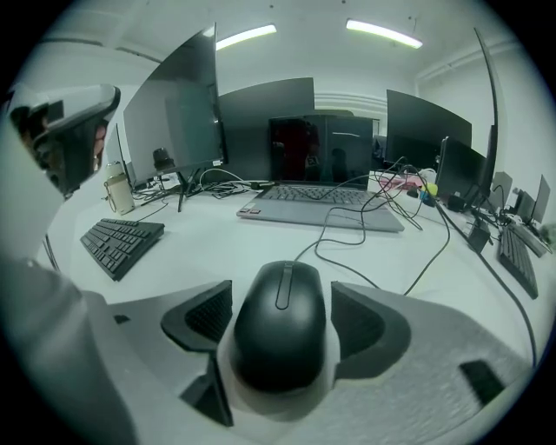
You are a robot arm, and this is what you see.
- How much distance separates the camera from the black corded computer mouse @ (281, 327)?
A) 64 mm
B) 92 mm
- A
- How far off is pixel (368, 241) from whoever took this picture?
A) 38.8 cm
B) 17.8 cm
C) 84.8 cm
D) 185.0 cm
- B
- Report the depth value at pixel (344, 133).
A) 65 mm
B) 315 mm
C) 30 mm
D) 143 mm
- B
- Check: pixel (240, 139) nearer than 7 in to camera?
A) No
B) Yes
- A
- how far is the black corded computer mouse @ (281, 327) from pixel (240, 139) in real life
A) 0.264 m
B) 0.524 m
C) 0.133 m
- B
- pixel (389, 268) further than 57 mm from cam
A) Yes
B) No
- A
